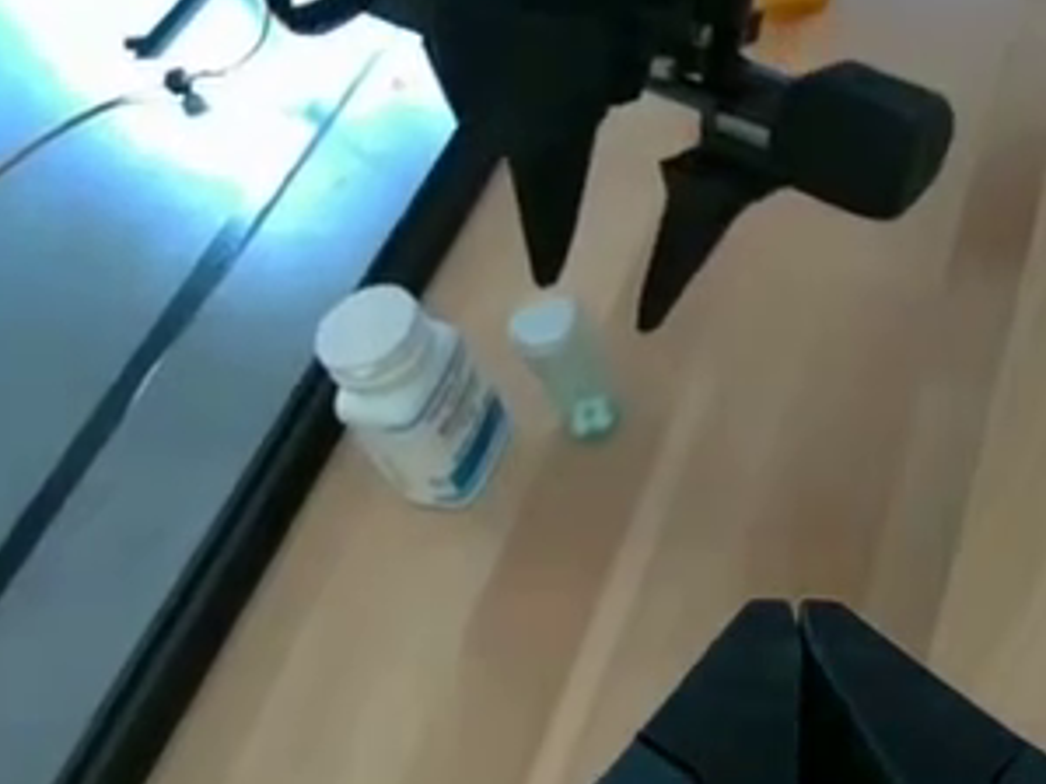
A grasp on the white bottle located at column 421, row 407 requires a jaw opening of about 5.2 cm.
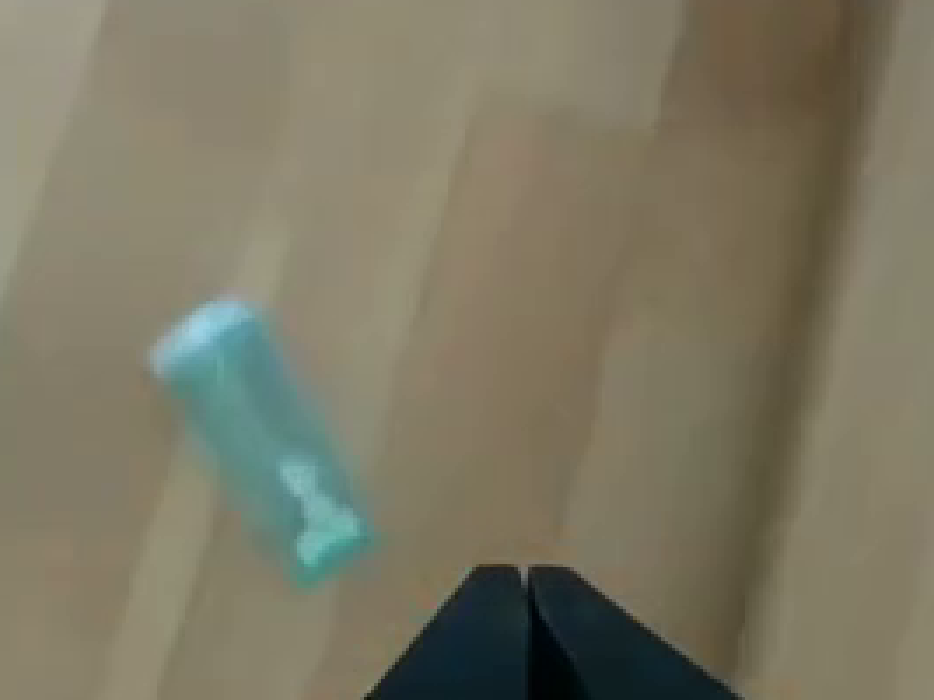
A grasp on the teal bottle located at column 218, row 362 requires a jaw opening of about 2.6 cm.
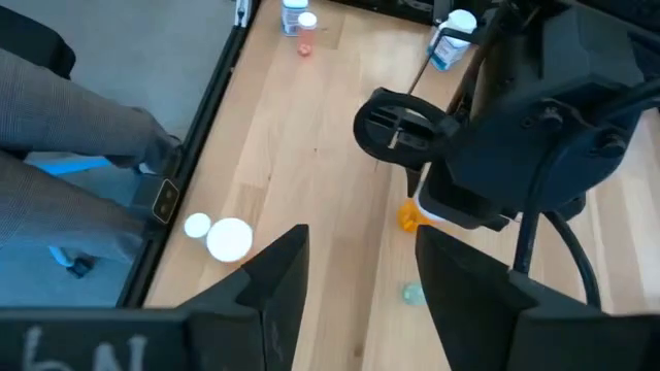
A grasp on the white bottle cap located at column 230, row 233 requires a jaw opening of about 4.5 cm.
